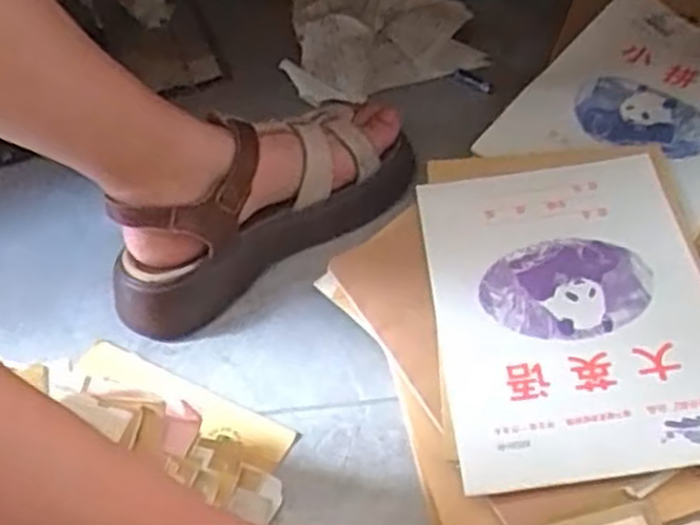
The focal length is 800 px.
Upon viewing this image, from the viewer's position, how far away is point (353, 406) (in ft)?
1.854

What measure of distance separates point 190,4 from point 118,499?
2.503 feet

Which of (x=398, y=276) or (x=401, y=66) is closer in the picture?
(x=398, y=276)

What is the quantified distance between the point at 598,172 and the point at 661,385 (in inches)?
7.68

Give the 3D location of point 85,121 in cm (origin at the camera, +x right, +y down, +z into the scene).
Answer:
(-16.3, -8.7, 50.6)

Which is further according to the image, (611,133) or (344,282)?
(611,133)

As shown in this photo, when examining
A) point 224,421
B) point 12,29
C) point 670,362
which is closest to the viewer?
point 12,29

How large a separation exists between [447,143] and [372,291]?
193 mm

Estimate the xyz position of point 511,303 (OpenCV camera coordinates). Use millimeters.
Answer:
(112, 29, 550)

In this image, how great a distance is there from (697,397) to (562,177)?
20.8 centimetres

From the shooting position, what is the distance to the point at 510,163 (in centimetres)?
63.9

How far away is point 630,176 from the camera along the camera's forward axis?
61.2 cm

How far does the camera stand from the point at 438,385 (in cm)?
52.6

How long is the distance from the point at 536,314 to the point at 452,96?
1.032ft

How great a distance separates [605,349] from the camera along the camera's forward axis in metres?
0.514

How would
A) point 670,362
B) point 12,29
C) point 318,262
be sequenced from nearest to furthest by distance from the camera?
point 12,29
point 670,362
point 318,262

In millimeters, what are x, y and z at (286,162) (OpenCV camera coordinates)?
(-49, -78, 630)

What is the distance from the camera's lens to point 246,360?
1.974 feet

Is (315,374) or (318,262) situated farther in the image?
(318,262)

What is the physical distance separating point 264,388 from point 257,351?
0.034 meters

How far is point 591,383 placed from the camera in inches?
19.74

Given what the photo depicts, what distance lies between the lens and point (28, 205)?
0.765m

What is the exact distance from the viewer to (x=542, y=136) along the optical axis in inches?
26.65
